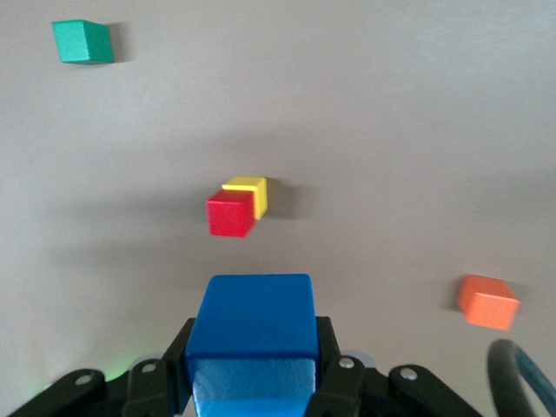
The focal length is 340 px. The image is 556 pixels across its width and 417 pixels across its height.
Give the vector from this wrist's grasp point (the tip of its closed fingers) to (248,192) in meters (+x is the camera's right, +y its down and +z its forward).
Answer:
(-0.032, -0.083, 0.286)

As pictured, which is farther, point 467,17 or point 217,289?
point 467,17

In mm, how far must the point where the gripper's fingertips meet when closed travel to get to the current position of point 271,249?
372

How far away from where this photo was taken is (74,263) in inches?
24.90

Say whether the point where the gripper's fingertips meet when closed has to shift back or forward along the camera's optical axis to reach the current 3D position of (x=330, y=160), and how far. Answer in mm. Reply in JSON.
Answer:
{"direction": "forward", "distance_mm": 304}

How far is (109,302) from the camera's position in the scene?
0.65 meters

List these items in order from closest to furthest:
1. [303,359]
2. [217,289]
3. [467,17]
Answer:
[303,359]
[217,289]
[467,17]

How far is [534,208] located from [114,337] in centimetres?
75.9

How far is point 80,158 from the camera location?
551 mm

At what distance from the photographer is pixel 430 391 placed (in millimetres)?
98

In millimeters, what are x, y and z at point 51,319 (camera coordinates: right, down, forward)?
(-479, 229, 698)

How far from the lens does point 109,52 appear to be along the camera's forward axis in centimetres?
47.4

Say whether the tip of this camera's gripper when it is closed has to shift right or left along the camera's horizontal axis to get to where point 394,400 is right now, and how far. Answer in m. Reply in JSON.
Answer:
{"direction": "right", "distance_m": 0.046}

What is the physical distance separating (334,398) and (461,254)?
17.84 inches

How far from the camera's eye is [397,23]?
396mm

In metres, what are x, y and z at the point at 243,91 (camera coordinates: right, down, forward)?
(-0.050, -0.162, 0.460)

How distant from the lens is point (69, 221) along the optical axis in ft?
1.97

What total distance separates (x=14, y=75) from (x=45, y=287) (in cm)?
39.8

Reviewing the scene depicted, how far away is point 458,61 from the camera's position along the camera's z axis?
0.40m

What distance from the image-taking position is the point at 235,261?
55.7cm

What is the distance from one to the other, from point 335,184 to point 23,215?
0.57 metres

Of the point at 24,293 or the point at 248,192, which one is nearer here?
the point at 248,192

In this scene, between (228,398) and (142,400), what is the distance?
37 mm

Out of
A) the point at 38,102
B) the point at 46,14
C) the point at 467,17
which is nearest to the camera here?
the point at 467,17

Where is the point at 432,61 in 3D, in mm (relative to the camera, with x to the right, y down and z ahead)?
(183, -179, 402)

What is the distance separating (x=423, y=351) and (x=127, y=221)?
0.54m
